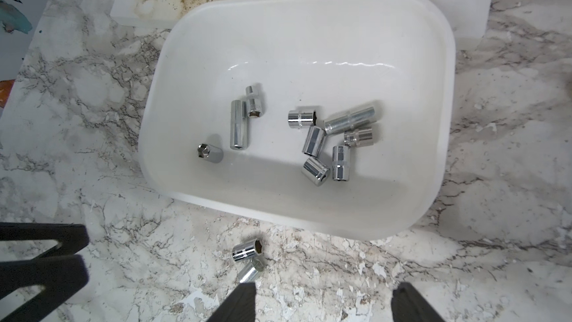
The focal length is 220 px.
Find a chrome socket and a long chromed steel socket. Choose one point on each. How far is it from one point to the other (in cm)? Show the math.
Chrome socket: at (315, 170), depth ≈ 20.4 cm
Long chromed steel socket: at (350, 119), depth ≈ 20.3 cm
Offset in the image plane ≈ 5.4 cm
Depth offset = 20.4 - 20.3 = 0.1 cm
Total distance = √(offset in the image plane² + depth offset²) = √(5.4² + 0.1²) = 5.4 cm
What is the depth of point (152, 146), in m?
0.20
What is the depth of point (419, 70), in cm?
19.5
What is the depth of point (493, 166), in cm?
18.3
